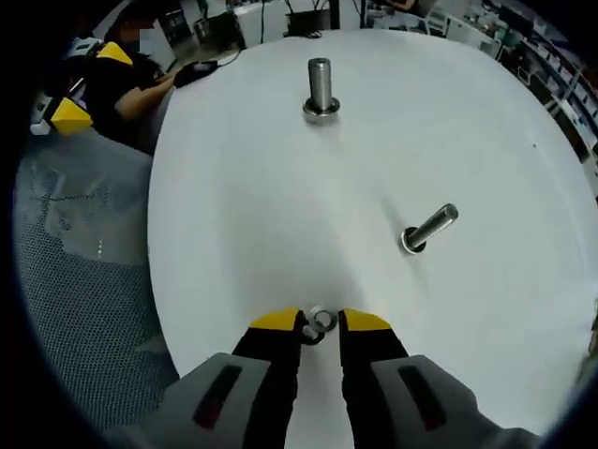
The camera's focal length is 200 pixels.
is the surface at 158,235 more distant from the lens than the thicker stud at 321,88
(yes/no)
yes
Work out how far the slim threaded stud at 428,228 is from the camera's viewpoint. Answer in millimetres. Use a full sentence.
The distance from the camera to the slim threaded stud at 428,228 is 91mm.
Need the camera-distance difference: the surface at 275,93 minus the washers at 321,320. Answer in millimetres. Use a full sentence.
Depth-wise, the surface at 275,93 exceeds the washers at 321,320 by 91mm.
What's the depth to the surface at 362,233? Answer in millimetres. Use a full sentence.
The camera sees the surface at 362,233 at a depth of 136mm.
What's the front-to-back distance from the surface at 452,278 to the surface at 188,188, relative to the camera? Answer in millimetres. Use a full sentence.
The difference in camera distance, the surface at 188,188 minus the surface at 452,278, is 65mm.
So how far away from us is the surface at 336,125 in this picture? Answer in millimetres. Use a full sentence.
The surface at 336,125 lies at roughly 176mm from the camera.
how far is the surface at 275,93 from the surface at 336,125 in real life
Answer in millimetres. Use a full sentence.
The real-world distance between the surface at 336,125 and the surface at 275,93 is approximately 104mm.
